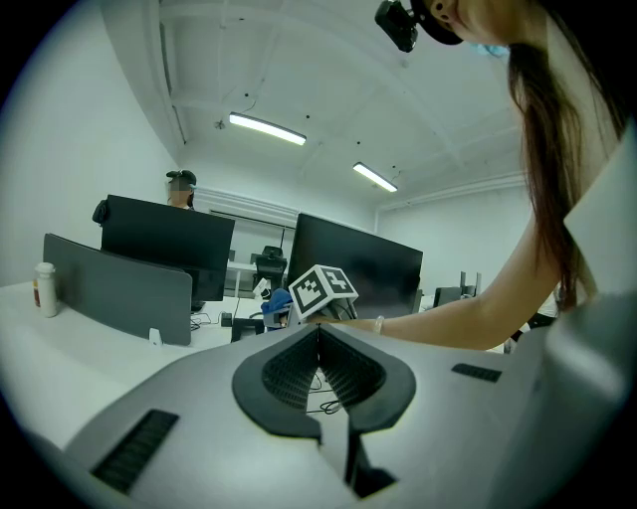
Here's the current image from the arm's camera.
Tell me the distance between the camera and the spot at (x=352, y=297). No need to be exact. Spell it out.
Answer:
twenty-three centimetres
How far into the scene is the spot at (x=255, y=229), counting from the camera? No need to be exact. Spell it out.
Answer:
three hundred thirty-one centimetres
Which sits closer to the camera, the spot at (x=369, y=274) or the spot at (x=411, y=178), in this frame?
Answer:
the spot at (x=369, y=274)
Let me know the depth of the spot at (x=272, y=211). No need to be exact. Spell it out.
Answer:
three hundred twenty-three centimetres
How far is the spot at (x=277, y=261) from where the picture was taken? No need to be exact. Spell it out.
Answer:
two hundred forty-nine centimetres
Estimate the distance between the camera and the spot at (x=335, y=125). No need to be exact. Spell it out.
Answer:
two hundred sixteen centimetres
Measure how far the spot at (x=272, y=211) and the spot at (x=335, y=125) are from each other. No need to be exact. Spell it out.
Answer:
two hundred fourteen centimetres
